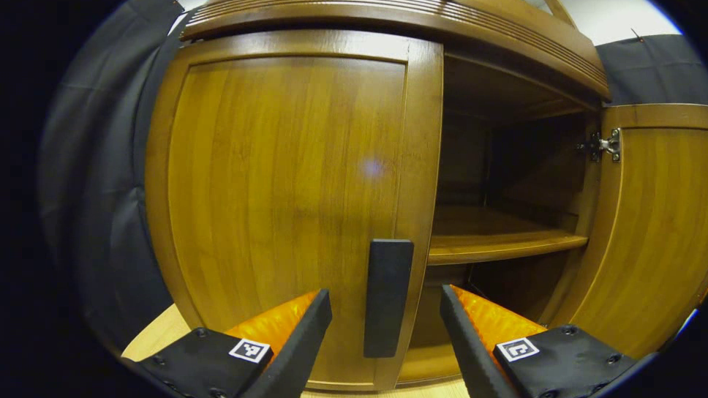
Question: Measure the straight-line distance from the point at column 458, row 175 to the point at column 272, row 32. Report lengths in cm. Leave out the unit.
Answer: 49.5

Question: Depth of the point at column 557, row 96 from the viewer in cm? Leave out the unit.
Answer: 18.0

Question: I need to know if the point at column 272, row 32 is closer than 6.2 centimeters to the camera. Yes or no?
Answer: No

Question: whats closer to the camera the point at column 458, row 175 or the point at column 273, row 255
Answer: point at column 273, row 255

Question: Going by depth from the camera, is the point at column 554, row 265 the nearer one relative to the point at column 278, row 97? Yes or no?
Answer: No

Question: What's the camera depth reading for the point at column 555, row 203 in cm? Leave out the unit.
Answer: 27.4

